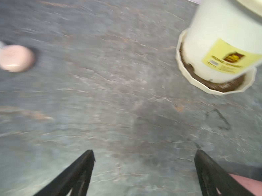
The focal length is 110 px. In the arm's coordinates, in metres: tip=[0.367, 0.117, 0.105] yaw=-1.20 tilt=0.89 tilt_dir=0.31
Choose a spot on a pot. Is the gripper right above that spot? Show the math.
Pot: at (224, 31)
Spot straight below the gripper: (139, 152)
Error right in the picture ≈ 0.103 m
Error up in the picture ≈ 0.135 m
Picture right, in the arm's axes = (cos(yaw), sin(yaw)) = (cos(-1.20), sin(-1.20)) = (0.362, -0.932)
Picture up, in the arm's axes = (-sin(yaw), cos(yaw)) = (0.932, 0.362)
Move = error right · picture right + error up · picture up = 0.103 · (0.362, -0.932) + 0.135 · (0.932, 0.362) = (0.163, -0.047) m
New position = tip + move = (0.367, 0.117) + (0.163, -0.047) = (0.530, 0.070) m
Length of the move = √(0.163² + (-0.047)²) = 0.170 m
Lined up (within 0.02 m)? 0.170 ≥ 0.02, so no
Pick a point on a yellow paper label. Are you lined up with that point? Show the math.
Yellow paper label: at (231, 56)
Spot straight below the gripper: (139, 152)
Error right in the picture ≈ 0.120 m
Error up in the picture ≈ 0.114 m
Picture right, in the arm's axes = (cos(yaw), sin(yaw)) = (cos(-1.20), sin(-1.20)) = (0.362, -0.932)
Picture up, in the arm's axes = (-sin(yaw), cos(yaw)) = (0.932, 0.362)
Move = error right · picture right + error up · picture up = 0.120 · (0.362, -0.932) + 0.114 · (0.932, 0.362) = (0.150, -0.071) m
New position = tip + move = (0.367, 0.117) + (0.150, -0.071) = (0.517, 0.046) m
Length of the move = √(0.150² + (-0.071)²) = 0.166 m
Lined up (within 0.02 m)? 0.166 ≥ 0.02, so no
